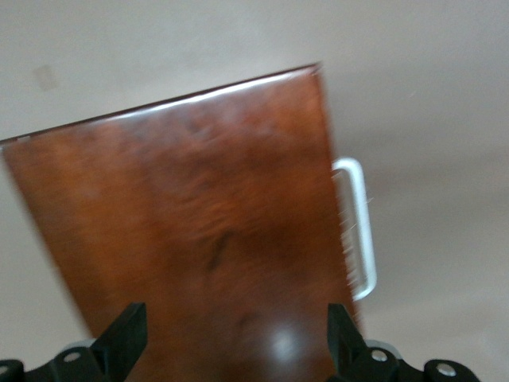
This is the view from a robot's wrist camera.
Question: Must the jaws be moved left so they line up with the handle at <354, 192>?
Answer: no

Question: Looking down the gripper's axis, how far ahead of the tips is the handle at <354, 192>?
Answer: ~0.320 m

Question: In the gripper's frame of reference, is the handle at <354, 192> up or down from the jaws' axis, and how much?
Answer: 0.037 m up

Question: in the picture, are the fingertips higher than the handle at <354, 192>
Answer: no

